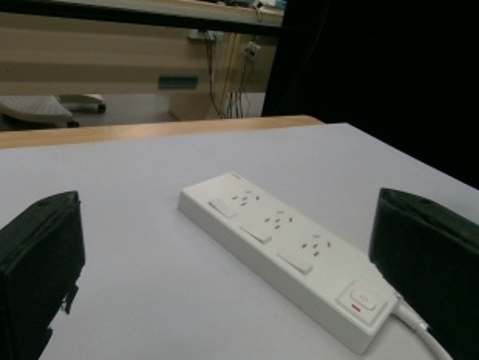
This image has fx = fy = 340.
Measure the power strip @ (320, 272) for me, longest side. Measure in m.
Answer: Somewhere around 0.208 metres.
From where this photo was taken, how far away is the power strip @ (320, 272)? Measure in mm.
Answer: The depth is 283 millimetres.
